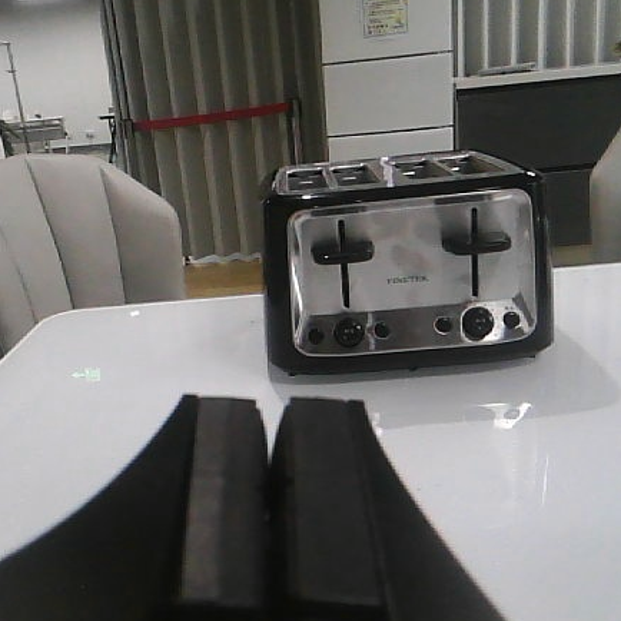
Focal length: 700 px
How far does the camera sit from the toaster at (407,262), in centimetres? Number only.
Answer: 61.8
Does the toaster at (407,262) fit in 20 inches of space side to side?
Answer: yes
